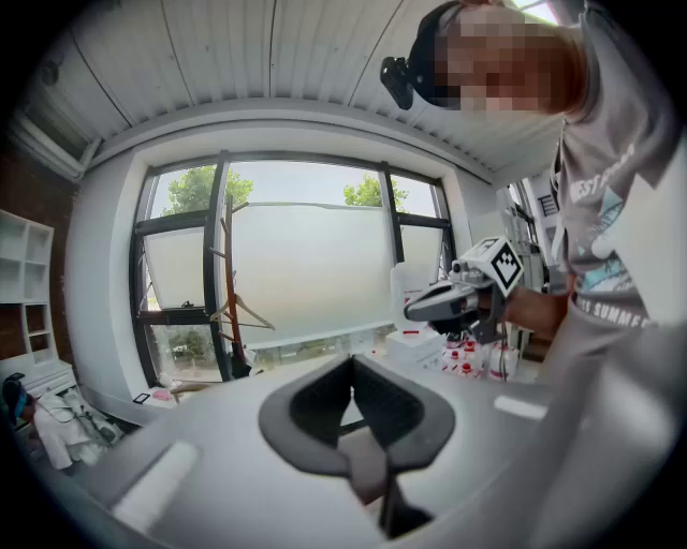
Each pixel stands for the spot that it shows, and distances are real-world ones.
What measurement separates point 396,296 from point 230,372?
150.4 centimetres

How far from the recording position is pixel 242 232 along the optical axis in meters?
1.289

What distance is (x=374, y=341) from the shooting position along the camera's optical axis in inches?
66.91

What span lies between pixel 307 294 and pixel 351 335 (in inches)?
24.77

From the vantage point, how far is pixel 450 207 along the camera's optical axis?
189.0 centimetres

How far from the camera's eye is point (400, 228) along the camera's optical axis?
1.709 metres

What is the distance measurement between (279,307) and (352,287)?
702 mm

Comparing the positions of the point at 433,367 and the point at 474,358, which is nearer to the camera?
the point at 433,367

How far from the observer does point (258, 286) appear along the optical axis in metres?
1.319

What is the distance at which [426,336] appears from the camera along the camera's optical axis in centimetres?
100.0

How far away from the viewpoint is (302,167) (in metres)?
1.492

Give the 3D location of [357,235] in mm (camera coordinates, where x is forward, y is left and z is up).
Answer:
(1602, -129, 396)

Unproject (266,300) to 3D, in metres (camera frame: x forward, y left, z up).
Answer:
(1.337, 0.689, -0.231)

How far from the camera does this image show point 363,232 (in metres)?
1.621

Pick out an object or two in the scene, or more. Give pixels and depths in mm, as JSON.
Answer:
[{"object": "coat stand", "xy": [230, 290], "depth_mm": 676}]

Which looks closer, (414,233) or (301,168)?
(301,168)

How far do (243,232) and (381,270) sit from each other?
4.567 feet

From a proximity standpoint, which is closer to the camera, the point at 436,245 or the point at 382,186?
the point at 382,186
